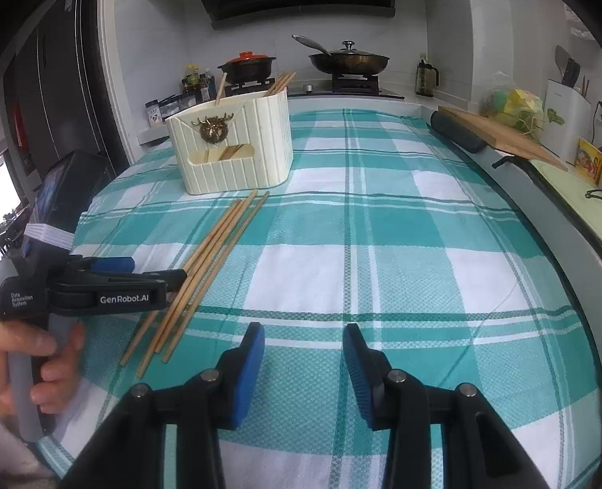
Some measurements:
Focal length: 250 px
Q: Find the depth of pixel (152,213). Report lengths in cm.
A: 32 cm
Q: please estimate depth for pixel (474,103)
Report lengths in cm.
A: 60 cm
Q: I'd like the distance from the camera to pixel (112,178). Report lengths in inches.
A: 31 in
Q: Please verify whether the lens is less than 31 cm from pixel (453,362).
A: Yes
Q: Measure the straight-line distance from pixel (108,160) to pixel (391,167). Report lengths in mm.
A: 1045 mm
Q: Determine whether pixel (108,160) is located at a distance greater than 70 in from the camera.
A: No
